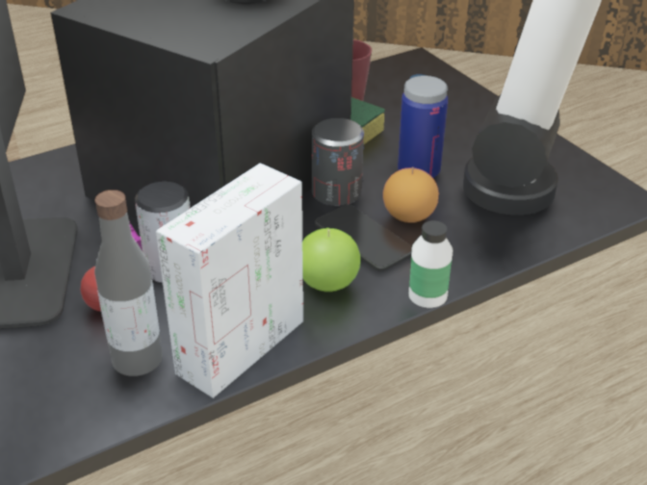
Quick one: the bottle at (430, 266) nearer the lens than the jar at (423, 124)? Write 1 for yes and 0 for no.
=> 1
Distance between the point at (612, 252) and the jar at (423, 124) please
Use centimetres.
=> It comes to 160 cm.
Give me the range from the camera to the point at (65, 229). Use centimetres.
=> Approximately 125 cm.
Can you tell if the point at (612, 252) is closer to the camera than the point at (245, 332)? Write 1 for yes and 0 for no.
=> 0
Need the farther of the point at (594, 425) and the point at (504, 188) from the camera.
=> The point at (594, 425) lies farther out.
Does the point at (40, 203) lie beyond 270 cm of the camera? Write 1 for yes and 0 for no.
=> 0
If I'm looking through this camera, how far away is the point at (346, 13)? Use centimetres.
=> About 126 cm.
